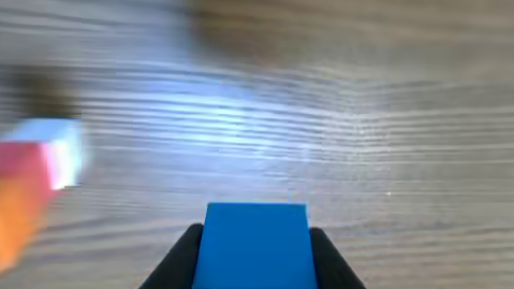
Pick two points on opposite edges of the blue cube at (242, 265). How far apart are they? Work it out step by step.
Physical size: about 2.5 cm
Opposite edges: (196, 265), (313, 265)
Apparent size = 313 - 196 = 117 px
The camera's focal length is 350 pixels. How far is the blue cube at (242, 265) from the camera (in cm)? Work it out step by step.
Depth = focal length * physical size / apparent size = 350 * 2.5 / 117 = 7.5 cm
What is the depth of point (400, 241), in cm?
22.7
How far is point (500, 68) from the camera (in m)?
0.179
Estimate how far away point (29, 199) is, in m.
0.143
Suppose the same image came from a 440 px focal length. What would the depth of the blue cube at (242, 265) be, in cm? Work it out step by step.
Depth = focal length * physical size / apparent size = 440 * 2.5 / 117 = 9.4 cm
